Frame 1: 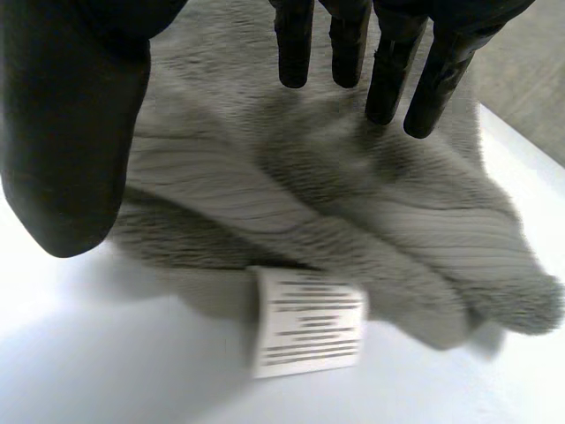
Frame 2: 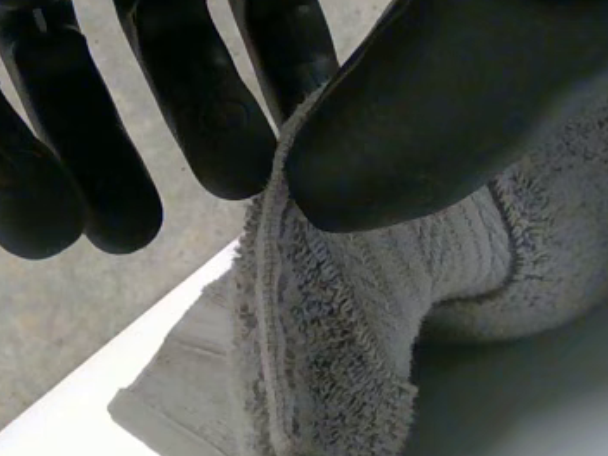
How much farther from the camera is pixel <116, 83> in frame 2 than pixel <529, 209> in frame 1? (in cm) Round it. 24 cm
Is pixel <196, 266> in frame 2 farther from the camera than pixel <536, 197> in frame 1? Yes
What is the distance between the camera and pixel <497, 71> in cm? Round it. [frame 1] 60 cm
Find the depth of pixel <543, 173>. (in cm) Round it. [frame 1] 50 cm
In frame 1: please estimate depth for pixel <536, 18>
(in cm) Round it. 55 cm
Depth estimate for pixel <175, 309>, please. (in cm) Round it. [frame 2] 61 cm
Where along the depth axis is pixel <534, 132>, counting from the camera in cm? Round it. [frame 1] 58 cm
